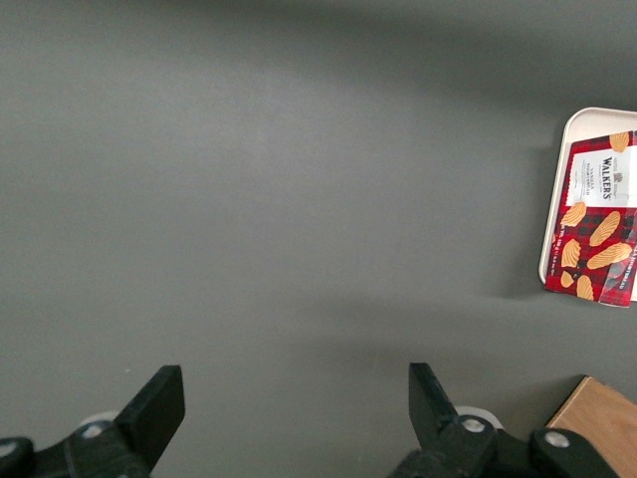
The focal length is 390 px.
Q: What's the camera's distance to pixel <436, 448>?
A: Maybe 4 inches.
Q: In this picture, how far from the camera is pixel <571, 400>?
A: About 23 inches from the camera.
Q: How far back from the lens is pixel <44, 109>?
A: That's 22 inches.
